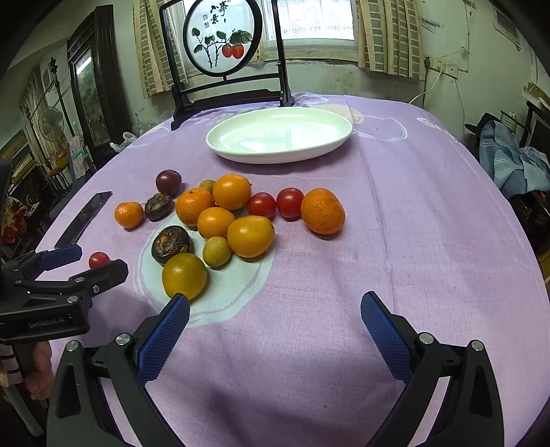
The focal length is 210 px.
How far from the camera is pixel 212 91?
104.2 centimetres

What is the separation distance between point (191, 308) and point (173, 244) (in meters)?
0.064

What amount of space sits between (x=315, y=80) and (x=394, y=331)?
3.957 ft

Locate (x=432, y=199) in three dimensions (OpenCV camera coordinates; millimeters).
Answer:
(197, -44, 211)

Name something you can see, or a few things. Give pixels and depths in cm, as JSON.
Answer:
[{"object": "white oval plate", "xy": [280, 137], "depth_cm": 35.6}, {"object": "fruits", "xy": [220, 220], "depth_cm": 19.3}, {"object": "purple tabletop", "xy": [395, 240], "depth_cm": 18.2}]

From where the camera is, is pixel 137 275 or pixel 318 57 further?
pixel 318 57

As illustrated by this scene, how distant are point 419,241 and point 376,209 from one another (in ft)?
0.198

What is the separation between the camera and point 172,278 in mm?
150

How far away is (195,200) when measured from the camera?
8.23 inches

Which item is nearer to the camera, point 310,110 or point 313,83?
point 310,110

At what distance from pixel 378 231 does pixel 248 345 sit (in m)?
0.157

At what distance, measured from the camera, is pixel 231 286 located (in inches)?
6.77

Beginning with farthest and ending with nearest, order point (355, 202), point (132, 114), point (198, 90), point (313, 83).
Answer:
point (132, 114) → point (313, 83) → point (198, 90) → point (355, 202)

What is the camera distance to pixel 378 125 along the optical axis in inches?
14.39

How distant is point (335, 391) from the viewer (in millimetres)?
107

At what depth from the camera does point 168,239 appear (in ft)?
0.613

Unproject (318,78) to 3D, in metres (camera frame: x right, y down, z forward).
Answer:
(0.224, -0.828, 0.887)

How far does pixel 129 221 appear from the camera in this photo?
22.7 cm
